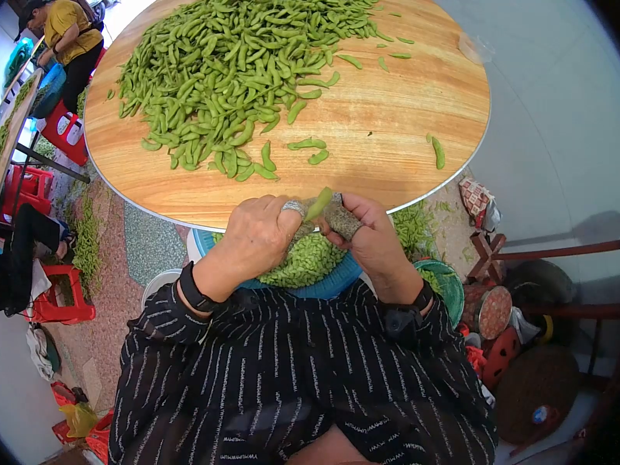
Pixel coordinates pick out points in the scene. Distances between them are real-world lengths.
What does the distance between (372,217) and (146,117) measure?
0.439 metres

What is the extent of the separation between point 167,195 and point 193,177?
2.10 inches

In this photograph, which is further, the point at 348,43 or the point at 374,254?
the point at 348,43

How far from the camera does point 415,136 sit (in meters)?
0.353

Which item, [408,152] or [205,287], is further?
[408,152]

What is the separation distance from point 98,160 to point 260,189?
0.375 metres

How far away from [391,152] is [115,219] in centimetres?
144.2

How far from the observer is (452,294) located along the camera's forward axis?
0.739 m

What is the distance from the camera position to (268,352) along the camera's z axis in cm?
22.8

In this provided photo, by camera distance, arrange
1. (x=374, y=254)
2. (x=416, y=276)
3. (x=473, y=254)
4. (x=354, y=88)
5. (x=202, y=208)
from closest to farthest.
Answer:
1. (x=374, y=254)
2. (x=416, y=276)
3. (x=202, y=208)
4. (x=354, y=88)
5. (x=473, y=254)

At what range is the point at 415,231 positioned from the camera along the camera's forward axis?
1.068 m

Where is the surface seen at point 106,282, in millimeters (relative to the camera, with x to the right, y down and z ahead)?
(-1193, 314, 996)

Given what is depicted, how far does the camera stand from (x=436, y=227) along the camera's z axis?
110.3cm

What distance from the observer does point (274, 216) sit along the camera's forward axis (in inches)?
9.20

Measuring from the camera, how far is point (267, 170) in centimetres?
33.3

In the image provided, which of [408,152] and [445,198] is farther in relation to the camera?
[445,198]

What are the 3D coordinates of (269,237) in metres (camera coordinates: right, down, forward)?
(-0.038, 0.005, 0.227)

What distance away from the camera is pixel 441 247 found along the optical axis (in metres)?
1.089

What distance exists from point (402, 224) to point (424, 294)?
2.798 feet

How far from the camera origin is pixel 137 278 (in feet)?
3.347

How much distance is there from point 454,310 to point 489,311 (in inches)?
10.08

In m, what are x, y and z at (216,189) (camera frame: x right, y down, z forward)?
(-0.139, -0.063, 0.329)

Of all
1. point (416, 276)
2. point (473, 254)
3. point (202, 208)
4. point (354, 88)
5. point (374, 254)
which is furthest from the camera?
point (473, 254)
